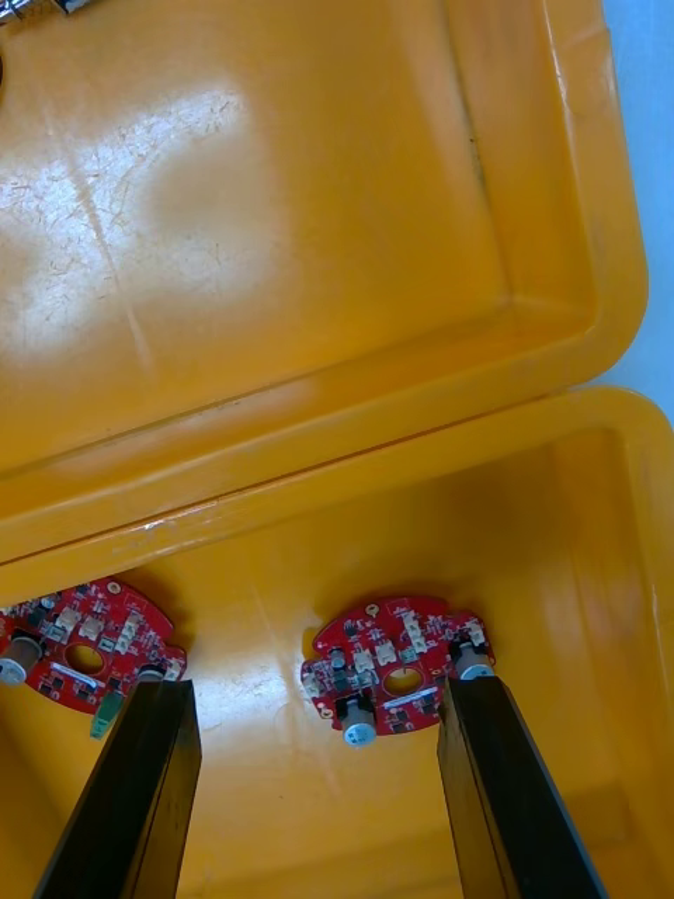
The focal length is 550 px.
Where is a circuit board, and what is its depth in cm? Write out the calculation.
Position in the image: (395, 666)
Opposite edges: (304, 691), (488, 639)
Size in pixels = √((488 − 304)² + (691 − 639)²) = 191 px
Real size ≈ 9.0 cm
Distance from the camera = focal length × real size / size in pixels = 550 × 9.0 / 191 = 25.9 cm
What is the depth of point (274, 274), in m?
0.22
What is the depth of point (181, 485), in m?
0.18
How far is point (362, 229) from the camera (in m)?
0.22
